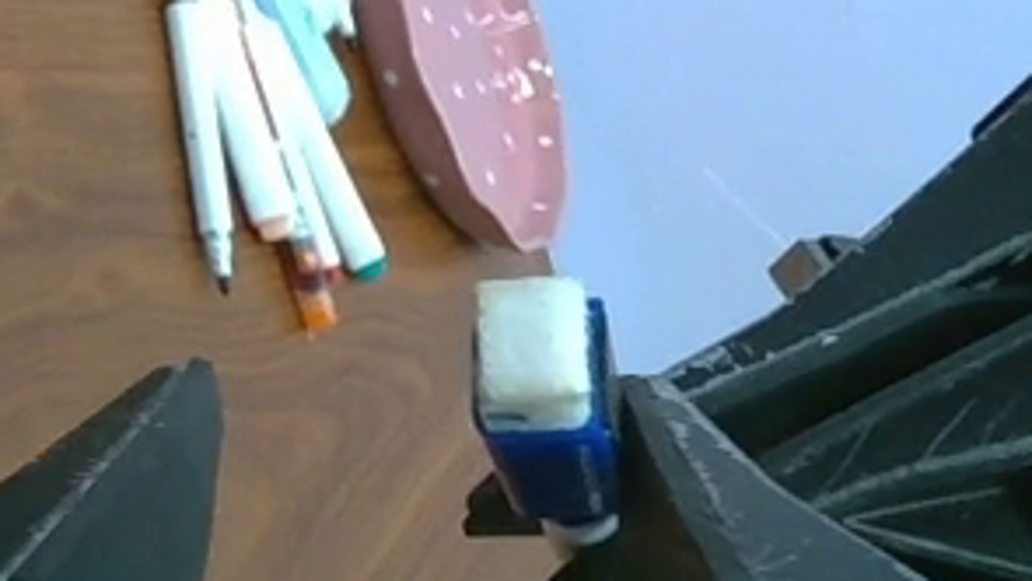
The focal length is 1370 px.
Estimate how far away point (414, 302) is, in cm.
50.3
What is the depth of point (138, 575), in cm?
11.9
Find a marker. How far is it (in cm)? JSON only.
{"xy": [337, 194], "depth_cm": 43.7}
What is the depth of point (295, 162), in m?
0.42
